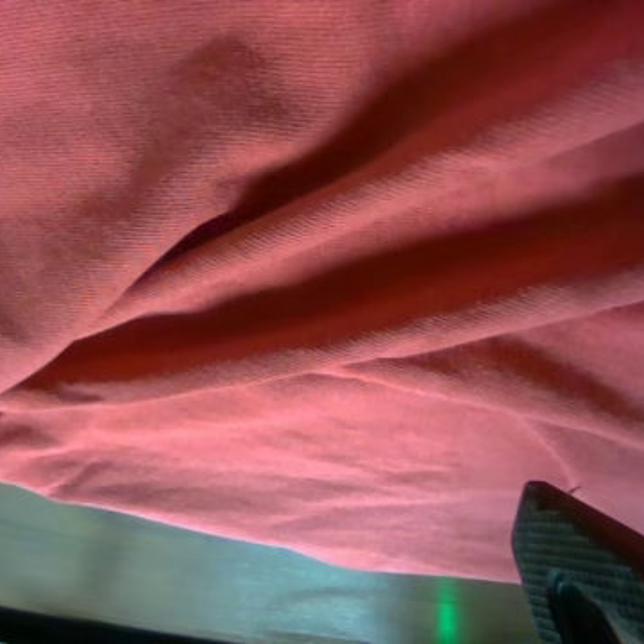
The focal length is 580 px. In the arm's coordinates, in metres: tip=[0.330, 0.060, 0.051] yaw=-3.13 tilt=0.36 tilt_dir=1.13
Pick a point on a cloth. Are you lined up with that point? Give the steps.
Cloth: pixel (263, 271)
Going straight down, the gripper lands at: (281, 295)
Error right in the picture ~ -0.005 m
Error up in the picture ~ 0.007 m
Picture right, in the arm's axes = (cos(yaw), sin(yaw)) = (cos(-3.13), sin(-3.13)) = (-1.000, -0.012)
Picture up, in the arm's axes = (-sin(yaw), cos(yaw)) = (0.012, -1.000)
Move = error right * picture right + error up * picture up = -0.005 * (-1.000, -0.012) + 0.007 * (0.012, -1.000) = (0.005, -0.007) m
Goal = tip + move = (0.330, 0.060) + (0.005, -0.007) = (0.335, 0.053) m
Length of the move = sqrt(0.005**2 + (-0.007)**2) = 0.009 m
Lined up (within 0.02 m)? 0.009 < 0.02, so yes
